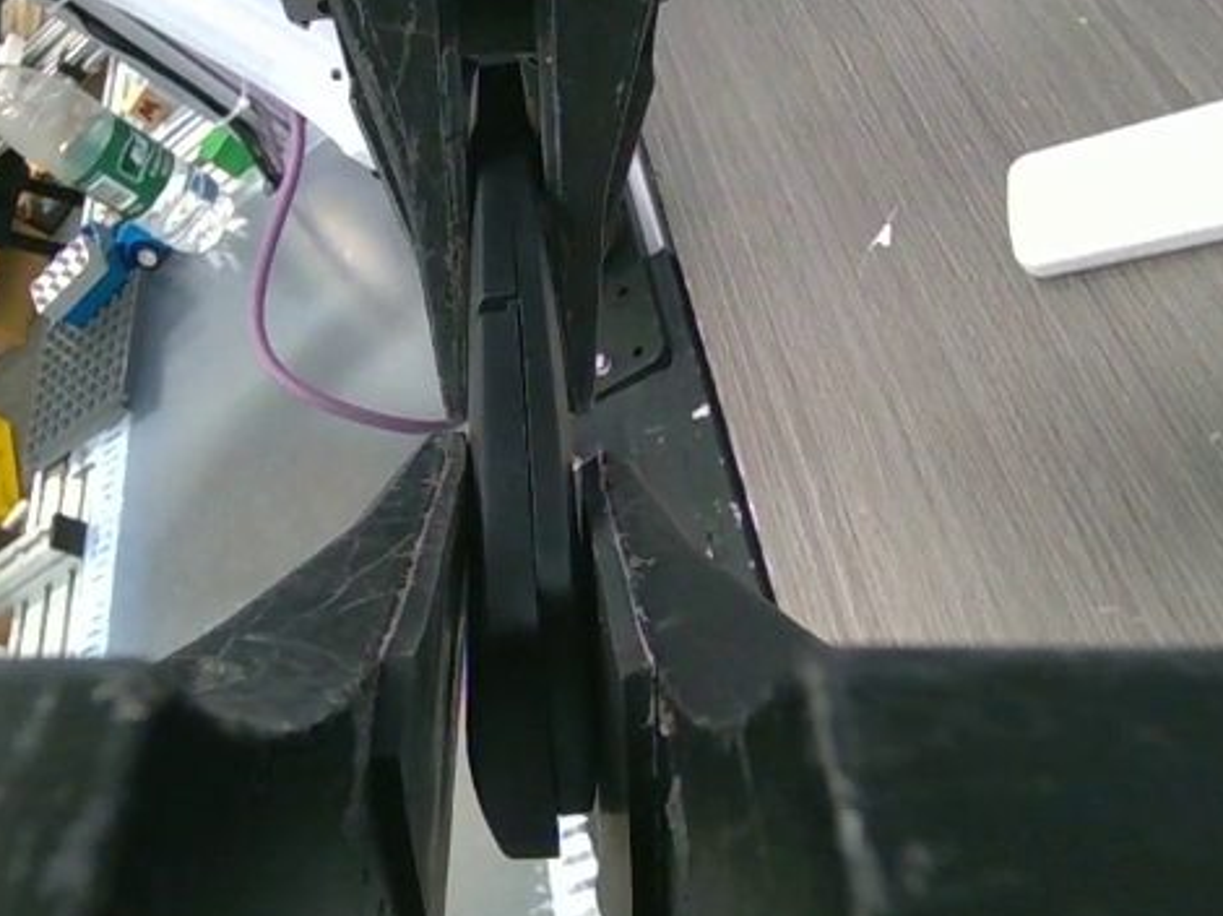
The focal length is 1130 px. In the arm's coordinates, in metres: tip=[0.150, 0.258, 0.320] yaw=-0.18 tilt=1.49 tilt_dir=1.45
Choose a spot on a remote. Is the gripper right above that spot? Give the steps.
Remote: pixel (516, 378)
Going straight down, the gripper lands at: (1113, 823)
Gap right in the image ~ 0.008 m, after correcting for the viewing angle (in raw pixels, the point is left of the landing spot)
Gap up in the image ~ 0.003 m
Image right, in the arm's axes = (cos(yaw), sin(yaw)) = (cos(-0.18), sin(-0.18)) = (0.984, -0.179)
Image up, in the arm's axes = (-sin(yaw), cos(yaw)) = (0.179, 0.984)
Move = gap right * image right + gap up * image up = 0.008 * (0.984, -0.179) + 0.003 * (0.179, 0.984) = (0.008, 0.002) m
Goal = tip + move = (0.150, 0.258) + (0.008, 0.002) = (0.158, 0.260) m
Distance to move = sqrt(0.008**2 + 0.002**2) = 0.008 m
Lined up (within 0.02 m)? 0.008 < 0.02, so yes
